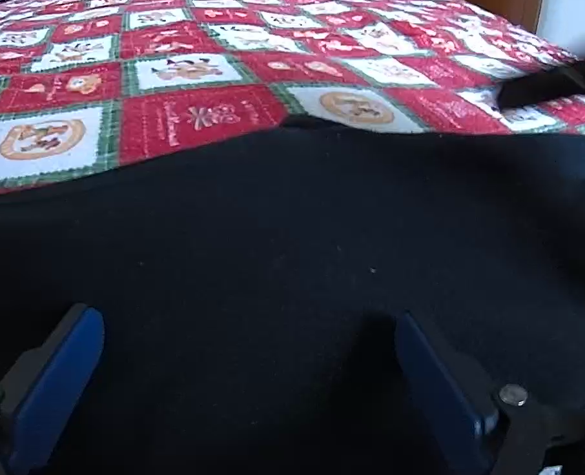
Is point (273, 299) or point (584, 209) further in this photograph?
point (584, 209)

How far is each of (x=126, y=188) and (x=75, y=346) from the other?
0.220 feet

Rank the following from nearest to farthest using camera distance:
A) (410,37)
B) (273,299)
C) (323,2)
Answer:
(273,299) < (410,37) < (323,2)

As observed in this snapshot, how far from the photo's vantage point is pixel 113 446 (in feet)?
0.264

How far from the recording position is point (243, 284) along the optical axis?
11.3cm

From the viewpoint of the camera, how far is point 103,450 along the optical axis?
0.260 ft

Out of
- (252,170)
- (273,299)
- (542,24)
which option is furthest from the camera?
(542,24)

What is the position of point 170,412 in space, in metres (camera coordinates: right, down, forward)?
(-0.029, 0.045, 0.089)

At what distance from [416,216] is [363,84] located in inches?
7.26

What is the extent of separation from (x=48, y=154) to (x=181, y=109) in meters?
0.083

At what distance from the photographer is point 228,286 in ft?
0.368

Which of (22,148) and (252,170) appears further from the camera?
(22,148)

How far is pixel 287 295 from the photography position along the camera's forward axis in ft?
0.372

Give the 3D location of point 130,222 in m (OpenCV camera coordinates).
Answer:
(-0.052, -0.004, 0.119)

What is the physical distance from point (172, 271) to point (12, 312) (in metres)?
0.051

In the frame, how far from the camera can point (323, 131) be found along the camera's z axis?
16.6 centimetres

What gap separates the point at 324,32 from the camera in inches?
18.26

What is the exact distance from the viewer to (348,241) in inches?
5.15

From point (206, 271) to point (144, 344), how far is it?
1.12 inches

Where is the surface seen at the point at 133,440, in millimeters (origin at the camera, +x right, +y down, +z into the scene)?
(-37, 51, 83)

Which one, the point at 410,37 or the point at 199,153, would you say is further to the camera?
the point at 410,37

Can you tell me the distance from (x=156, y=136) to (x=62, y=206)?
83 millimetres

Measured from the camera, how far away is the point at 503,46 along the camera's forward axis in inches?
21.74
